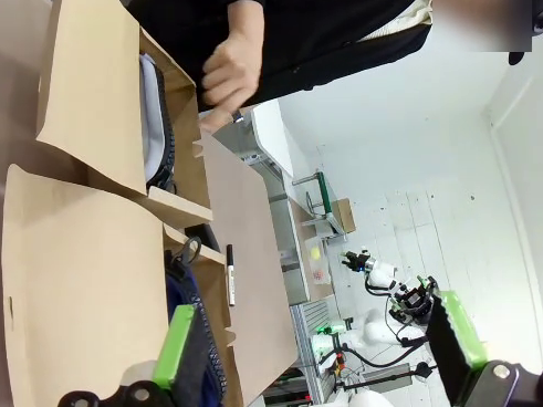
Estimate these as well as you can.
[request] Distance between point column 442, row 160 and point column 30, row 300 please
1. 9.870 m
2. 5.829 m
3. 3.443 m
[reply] 3.
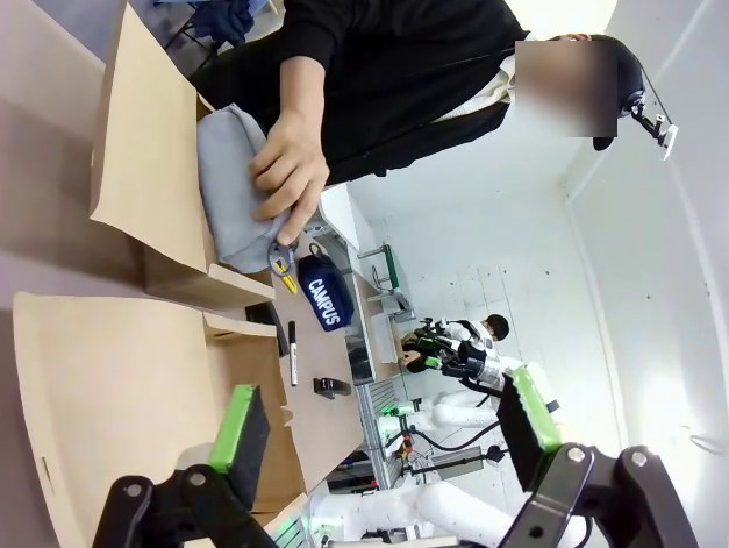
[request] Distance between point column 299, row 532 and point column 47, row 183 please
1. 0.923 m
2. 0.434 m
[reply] 1.
